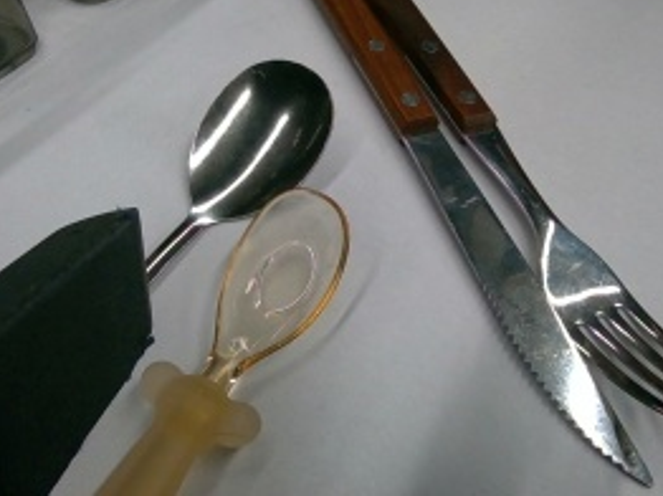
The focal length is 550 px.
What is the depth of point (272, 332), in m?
0.133
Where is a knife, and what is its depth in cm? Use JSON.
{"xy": [507, 282], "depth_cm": 14.4}
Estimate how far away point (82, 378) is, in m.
0.066
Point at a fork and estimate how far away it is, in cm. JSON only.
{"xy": [618, 337], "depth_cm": 13.7}
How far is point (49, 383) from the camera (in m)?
0.060
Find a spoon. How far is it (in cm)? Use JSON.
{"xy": [264, 125], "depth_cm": 15.6}
